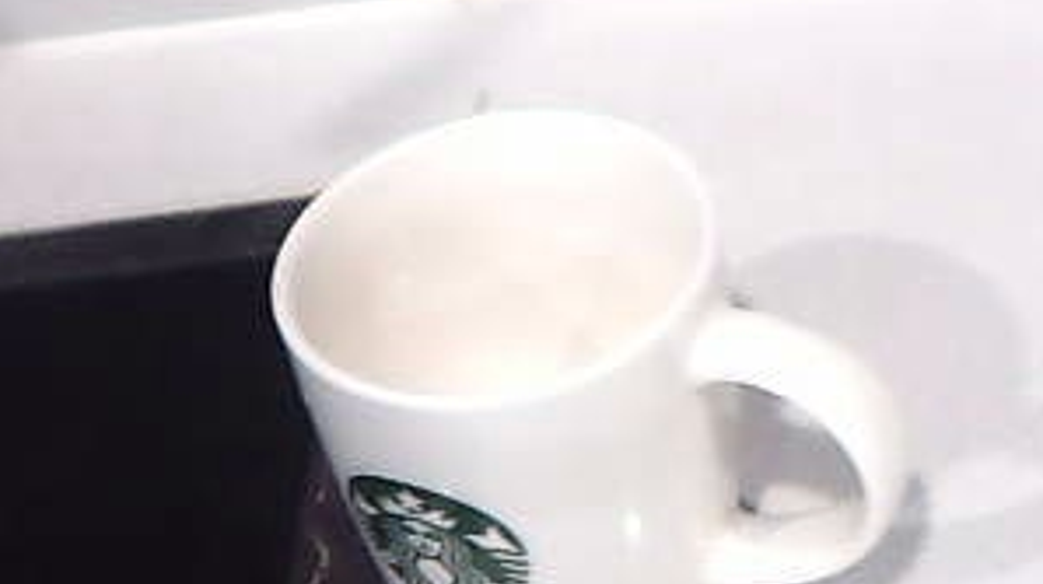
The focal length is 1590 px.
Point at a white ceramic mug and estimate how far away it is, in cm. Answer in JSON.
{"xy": [509, 326], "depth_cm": 35.3}
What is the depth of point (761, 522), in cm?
34.0
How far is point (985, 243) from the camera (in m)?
0.435
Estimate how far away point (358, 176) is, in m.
0.329
